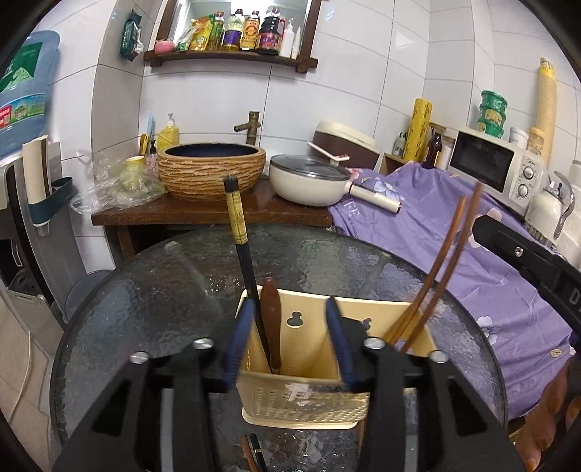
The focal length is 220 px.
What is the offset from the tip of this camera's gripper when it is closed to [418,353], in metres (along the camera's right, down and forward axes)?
(0.104, 0.053, 0.012)

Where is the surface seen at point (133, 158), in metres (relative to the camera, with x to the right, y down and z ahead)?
(-0.664, -0.366, 0.721)

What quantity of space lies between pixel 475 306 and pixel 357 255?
1.347ft

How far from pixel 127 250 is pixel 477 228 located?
0.842m

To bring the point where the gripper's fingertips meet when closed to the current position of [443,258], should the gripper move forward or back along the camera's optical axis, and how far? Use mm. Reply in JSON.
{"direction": "forward", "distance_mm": 19}

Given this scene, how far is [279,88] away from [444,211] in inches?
34.94

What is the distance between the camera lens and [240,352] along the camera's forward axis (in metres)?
0.078

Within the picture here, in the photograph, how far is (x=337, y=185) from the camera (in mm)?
674

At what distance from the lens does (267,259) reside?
465 mm

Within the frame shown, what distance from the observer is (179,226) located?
68.0cm

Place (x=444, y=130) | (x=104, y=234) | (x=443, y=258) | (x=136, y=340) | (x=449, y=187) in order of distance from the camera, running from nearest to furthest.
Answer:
(x=443, y=258) < (x=136, y=340) < (x=104, y=234) < (x=449, y=187) < (x=444, y=130)

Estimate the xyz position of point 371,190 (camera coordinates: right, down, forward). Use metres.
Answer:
(0.271, -0.182, 0.696)

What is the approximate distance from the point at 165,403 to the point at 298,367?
173 millimetres

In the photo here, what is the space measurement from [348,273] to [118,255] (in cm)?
81.5

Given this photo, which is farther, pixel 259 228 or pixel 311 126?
pixel 311 126

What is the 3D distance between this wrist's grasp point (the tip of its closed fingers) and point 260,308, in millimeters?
33

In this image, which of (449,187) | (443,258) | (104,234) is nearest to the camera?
(443,258)

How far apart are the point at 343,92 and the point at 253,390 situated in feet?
3.893

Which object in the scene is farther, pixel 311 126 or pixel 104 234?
pixel 311 126

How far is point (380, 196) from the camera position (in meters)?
0.675

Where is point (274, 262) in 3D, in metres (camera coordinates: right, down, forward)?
(-0.032, 0.037, 0.461)

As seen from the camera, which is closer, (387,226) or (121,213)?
(121,213)

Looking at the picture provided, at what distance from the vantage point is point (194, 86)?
73.3 cm

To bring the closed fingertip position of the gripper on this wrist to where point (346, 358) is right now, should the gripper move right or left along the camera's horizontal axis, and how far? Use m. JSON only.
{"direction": "right", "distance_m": 0.020}

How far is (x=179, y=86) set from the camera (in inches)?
28.09

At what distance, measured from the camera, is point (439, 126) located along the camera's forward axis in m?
0.825

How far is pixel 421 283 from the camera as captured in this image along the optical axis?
458mm
